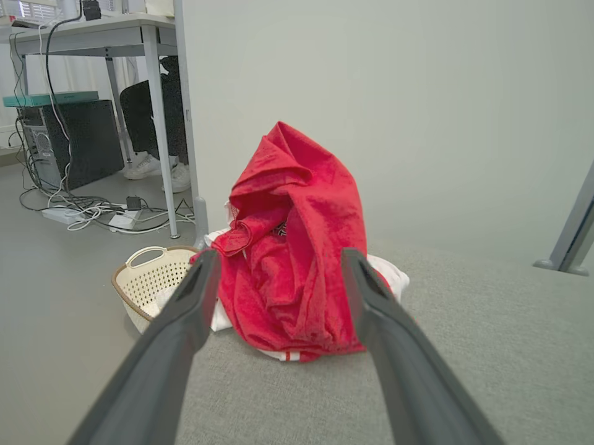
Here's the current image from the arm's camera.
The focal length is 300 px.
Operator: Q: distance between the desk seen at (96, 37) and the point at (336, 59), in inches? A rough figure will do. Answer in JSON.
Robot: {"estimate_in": 41}
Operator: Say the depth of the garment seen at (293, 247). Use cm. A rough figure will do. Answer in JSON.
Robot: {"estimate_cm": 25}
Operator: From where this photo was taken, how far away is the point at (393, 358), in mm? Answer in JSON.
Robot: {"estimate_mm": 68}
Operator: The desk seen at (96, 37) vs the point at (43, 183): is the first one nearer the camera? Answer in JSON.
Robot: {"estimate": true}
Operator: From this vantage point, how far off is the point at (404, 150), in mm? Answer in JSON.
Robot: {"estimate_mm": 740}
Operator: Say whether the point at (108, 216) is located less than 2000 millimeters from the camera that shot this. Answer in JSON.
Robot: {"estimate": true}
